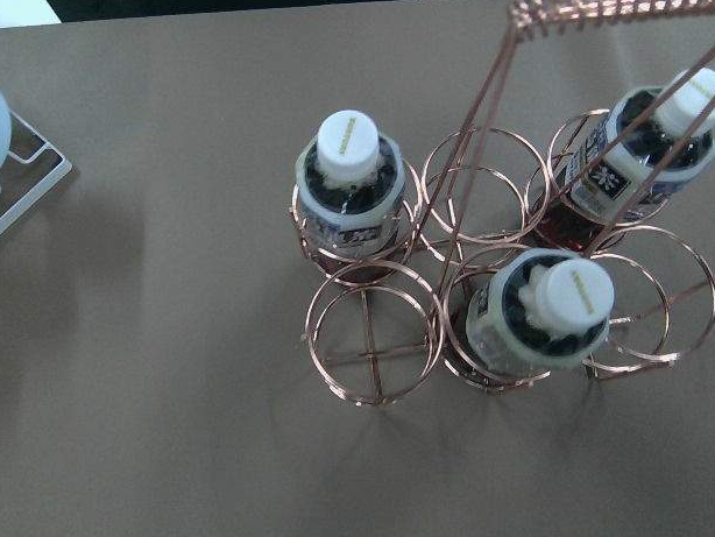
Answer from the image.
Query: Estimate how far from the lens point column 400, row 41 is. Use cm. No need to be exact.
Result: Estimated at 54 centimetres.
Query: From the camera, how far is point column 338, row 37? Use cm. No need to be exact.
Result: Estimated at 54 centimetres.
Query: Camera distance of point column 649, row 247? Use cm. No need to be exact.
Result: I'd say 47 centimetres.
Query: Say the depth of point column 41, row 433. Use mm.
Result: It's roughly 427 millimetres from the lens.
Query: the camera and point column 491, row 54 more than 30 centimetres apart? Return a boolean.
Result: true
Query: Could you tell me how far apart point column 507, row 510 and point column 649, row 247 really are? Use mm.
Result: Roughly 253 millimetres in a straight line.
